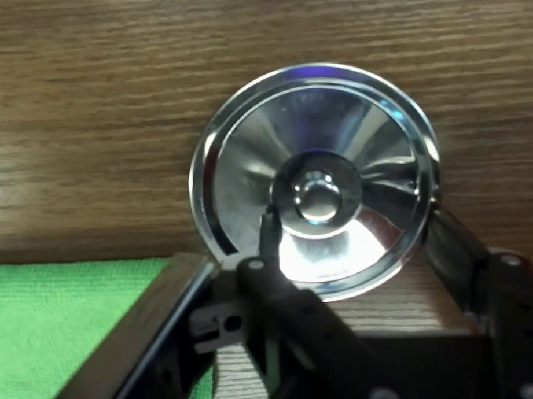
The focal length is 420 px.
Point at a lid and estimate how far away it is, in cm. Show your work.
Pixel: (318, 145)
Opposite edges: (200, 139), (428, 211)
Size in pixels = √((428 − 200)² + (211 − 139)²) = 239 px
Real size ≈ 9.3 cm
Depth = focal length × real size / size in pixels = 420 × 9.3 / 239 = 16.3 cm
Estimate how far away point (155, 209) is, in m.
0.173
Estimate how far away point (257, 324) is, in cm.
11.7
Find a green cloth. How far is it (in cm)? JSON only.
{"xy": [17, 320], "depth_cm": 17.3}
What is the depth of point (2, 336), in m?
0.177
